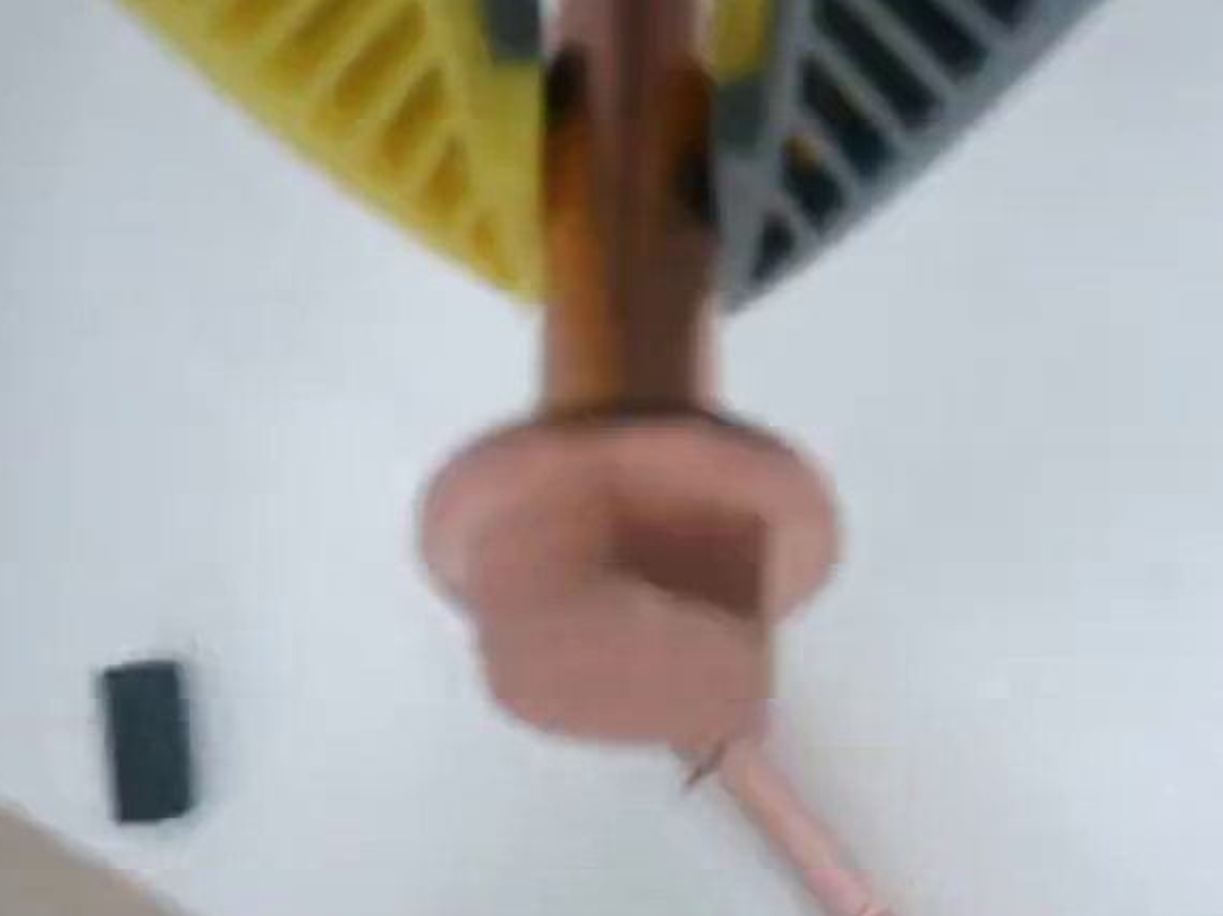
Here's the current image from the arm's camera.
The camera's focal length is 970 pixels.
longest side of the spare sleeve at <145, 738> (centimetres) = 5
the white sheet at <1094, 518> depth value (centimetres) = 40
